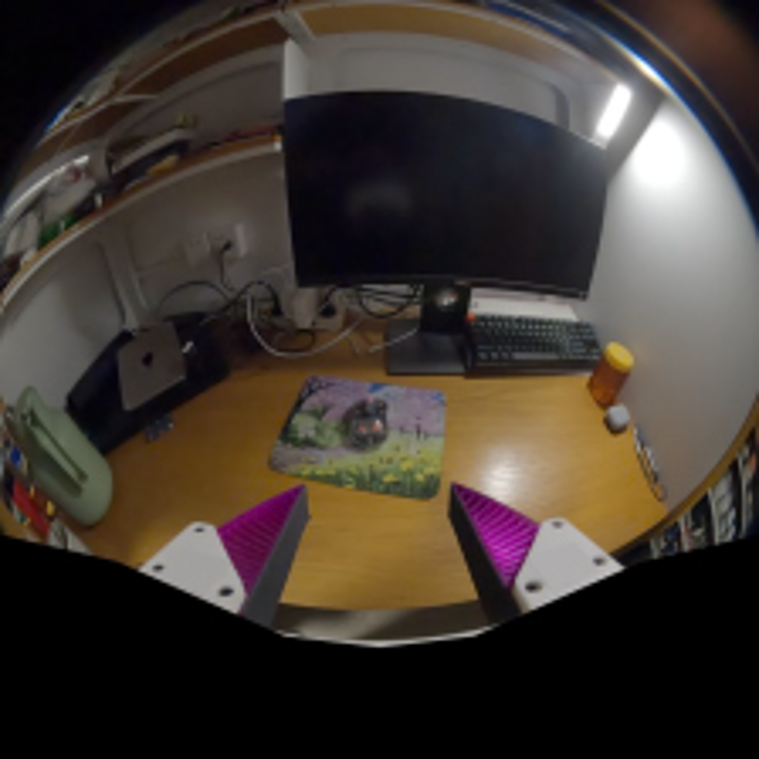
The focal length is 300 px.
[request] What distance separates the painted landscape @ <313, 442> from the camera? Answer in cm. Tell me briefly.
[reply] 46.0 cm.
[request] What distance separates the keyboard @ <493, 343> from the camera? Answer in cm. Tell me briefly.
[reply] 56.0 cm.
[request] Any idea how wide the painted landscape @ <313, 442> is? Answer in cm. Tell me briefly.
[reply] 25.8 cm wide.
